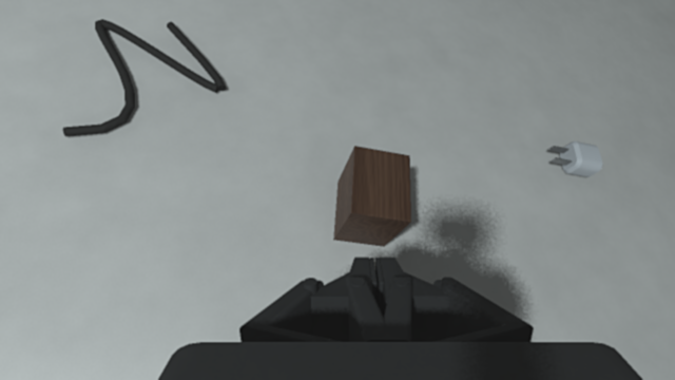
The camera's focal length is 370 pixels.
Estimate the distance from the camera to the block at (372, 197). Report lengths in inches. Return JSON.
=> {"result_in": 8.9}
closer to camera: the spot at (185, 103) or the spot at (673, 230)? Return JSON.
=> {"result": "spot at (185, 103)"}
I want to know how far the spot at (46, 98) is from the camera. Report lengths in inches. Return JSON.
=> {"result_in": 10.5}
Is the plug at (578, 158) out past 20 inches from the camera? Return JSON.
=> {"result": false}
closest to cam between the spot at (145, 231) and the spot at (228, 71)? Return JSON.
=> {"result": "spot at (145, 231)"}
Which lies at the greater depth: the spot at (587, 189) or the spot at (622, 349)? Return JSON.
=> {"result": "spot at (587, 189)"}
